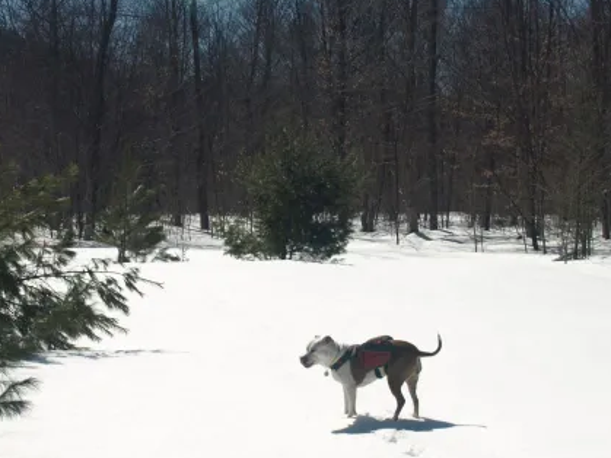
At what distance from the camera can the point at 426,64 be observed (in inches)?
1460

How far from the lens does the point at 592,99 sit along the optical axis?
25.9 metres

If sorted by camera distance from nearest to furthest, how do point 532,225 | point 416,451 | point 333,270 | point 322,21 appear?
point 416,451, point 333,270, point 532,225, point 322,21

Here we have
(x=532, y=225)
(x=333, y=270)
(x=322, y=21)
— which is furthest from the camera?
(x=322, y=21)

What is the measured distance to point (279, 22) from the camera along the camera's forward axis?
143 ft

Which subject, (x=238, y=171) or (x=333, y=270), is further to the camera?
(x=238, y=171)

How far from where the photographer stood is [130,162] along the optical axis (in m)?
20.4

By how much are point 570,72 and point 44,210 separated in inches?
1112

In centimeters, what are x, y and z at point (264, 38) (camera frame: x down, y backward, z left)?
(-883, -4370, 183)

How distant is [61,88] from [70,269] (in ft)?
96.2

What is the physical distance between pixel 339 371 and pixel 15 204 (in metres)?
3.07

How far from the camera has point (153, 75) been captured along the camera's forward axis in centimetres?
4225

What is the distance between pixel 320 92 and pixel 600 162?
14395mm

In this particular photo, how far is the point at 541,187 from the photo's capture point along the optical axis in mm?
26547

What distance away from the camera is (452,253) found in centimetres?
2845

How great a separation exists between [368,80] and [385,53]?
2689mm

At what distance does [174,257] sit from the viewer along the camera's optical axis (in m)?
21.0

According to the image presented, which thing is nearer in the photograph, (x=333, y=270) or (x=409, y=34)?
(x=333, y=270)

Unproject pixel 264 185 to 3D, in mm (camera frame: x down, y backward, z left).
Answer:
(-1031, -22501, 970)

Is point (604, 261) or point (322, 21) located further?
point (322, 21)

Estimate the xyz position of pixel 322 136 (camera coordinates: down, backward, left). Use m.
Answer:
(-3.28, -32.93, -0.66)

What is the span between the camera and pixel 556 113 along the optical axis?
108 feet

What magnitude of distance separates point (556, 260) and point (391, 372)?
17945mm
